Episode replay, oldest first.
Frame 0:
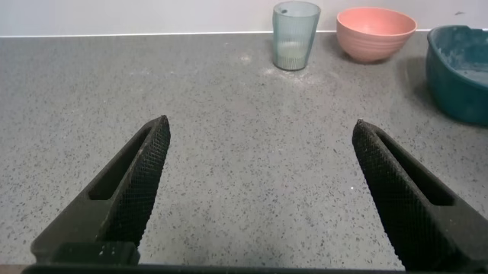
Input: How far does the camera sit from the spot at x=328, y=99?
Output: 0.427 m
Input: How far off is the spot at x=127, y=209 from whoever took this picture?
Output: 0.078 m
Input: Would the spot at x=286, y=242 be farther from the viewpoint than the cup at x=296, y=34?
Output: no
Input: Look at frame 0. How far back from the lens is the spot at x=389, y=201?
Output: 0.090 m
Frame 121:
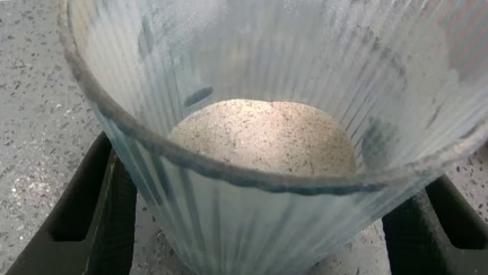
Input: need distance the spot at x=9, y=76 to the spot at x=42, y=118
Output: 0.037 m
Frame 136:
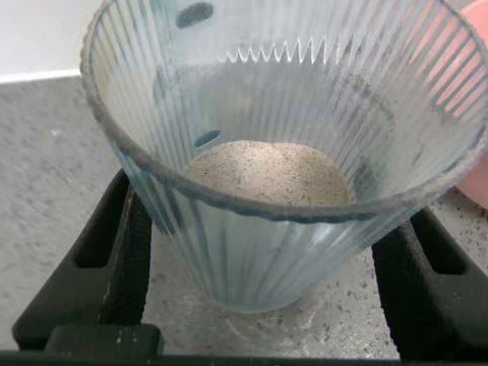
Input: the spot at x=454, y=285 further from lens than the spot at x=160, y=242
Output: no
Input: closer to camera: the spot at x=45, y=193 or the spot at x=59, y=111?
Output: the spot at x=45, y=193
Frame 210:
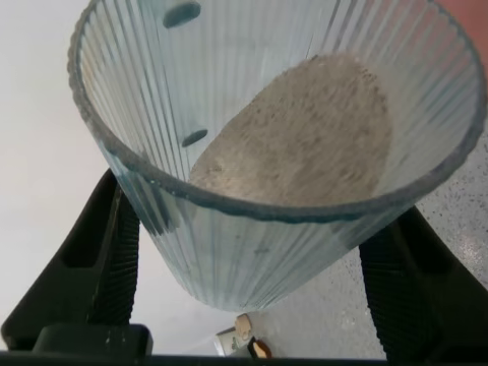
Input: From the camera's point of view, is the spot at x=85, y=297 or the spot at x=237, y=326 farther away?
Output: the spot at x=237, y=326
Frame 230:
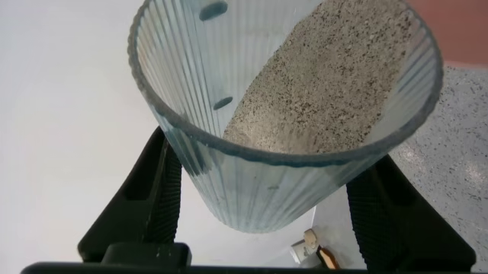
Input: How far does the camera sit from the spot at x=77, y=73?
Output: 0.338 m
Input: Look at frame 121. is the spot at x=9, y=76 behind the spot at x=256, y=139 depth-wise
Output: yes
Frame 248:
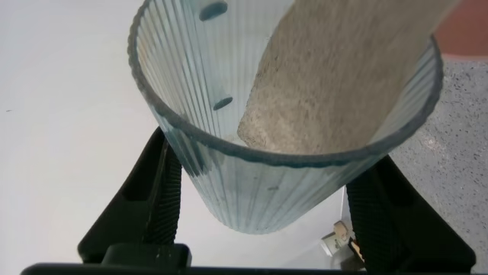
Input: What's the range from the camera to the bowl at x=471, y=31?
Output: 0.126 m
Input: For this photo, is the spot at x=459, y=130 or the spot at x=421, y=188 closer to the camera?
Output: the spot at x=459, y=130
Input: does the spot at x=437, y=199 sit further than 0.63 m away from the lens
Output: no
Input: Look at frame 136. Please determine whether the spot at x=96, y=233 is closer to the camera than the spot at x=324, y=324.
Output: yes
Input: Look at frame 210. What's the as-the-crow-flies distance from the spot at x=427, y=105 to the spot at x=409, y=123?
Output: 0.008 m
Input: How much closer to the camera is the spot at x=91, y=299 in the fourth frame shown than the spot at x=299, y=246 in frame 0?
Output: 0.186 m
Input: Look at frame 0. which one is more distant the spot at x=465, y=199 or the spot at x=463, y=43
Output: the spot at x=463, y=43
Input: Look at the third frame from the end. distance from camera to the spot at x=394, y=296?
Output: 0.090 m
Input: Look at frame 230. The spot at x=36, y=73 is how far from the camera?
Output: 0.319 m
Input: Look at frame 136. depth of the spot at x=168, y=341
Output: 0.174 m
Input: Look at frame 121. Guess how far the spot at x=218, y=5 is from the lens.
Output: 0.121 m
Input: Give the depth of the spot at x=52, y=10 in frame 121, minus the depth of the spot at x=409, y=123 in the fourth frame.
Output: 0.125 m
